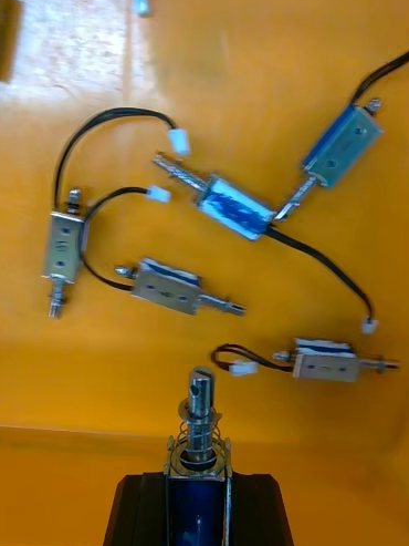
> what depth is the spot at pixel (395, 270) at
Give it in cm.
19.9 centimetres
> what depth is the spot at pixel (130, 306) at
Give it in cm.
20.5 centimetres
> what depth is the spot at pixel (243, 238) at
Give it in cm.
19.4 centimetres
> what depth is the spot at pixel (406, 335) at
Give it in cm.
21.1 centimetres
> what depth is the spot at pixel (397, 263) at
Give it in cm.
19.8 centimetres
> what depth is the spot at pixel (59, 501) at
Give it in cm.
19.2 centimetres
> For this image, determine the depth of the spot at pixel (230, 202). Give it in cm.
17.4 centimetres
